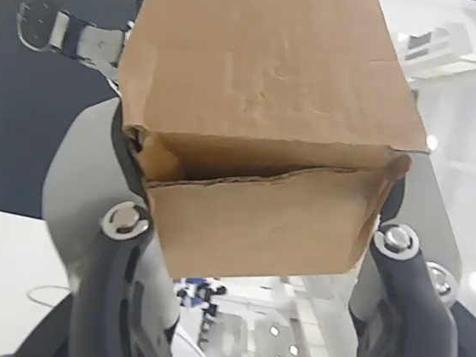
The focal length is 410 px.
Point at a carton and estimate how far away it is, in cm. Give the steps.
Pixel: (268, 87)
Opposite edges: (123, 126), (423, 126)
Apparent size = 423 - 123 = 300 px
Physical size: about 7.3 cm
Depth = focal length * physical size / apparent size = 410 * 7.3 / 300 = 10.0 cm
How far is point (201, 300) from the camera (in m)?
7.185
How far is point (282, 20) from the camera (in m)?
0.123
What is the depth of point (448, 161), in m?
8.738
